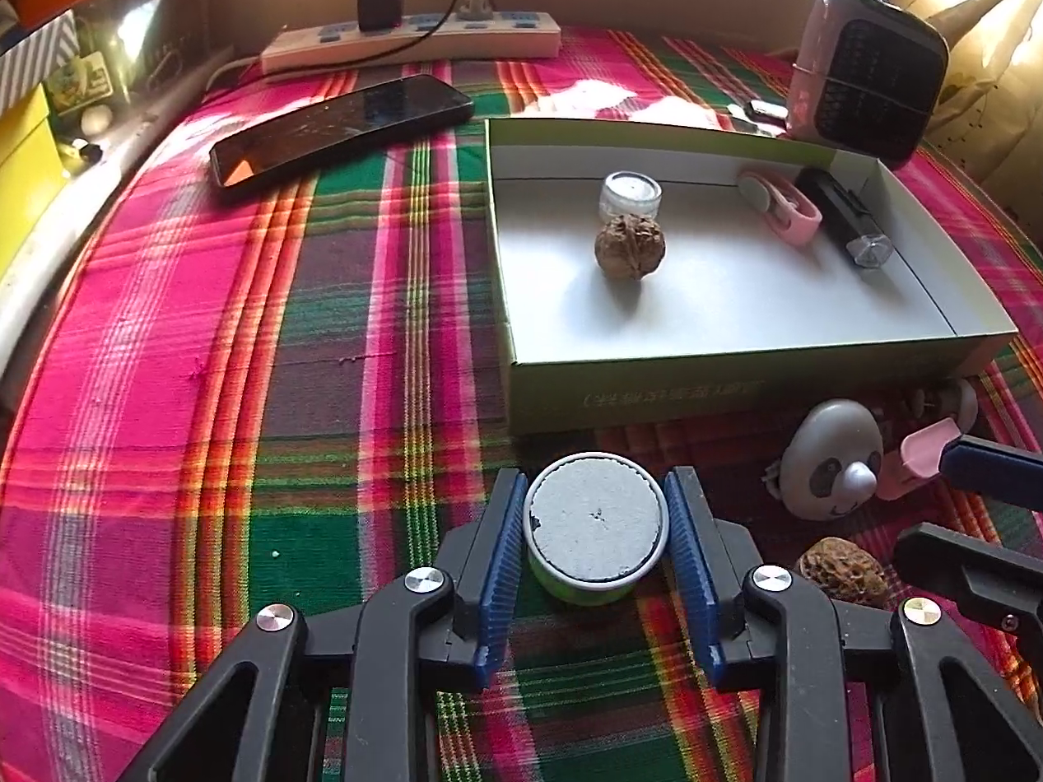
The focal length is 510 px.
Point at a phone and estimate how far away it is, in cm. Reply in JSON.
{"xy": [409, 107], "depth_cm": 26.5}
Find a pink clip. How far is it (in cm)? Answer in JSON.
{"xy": [789, 211], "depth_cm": 23.8}
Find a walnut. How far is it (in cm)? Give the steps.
Location: (628, 244)
Opposite edges: (594, 247), (664, 247)
Apparent size = 664 - 594 = 70 px
Physical size ≈ 2.7 cm
Distance = focal length · physical size / apparent size = 510 · 2.7 / 70 = 19.7 cm
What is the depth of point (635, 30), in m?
0.488
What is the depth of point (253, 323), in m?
0.167
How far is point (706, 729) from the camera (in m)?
0.108
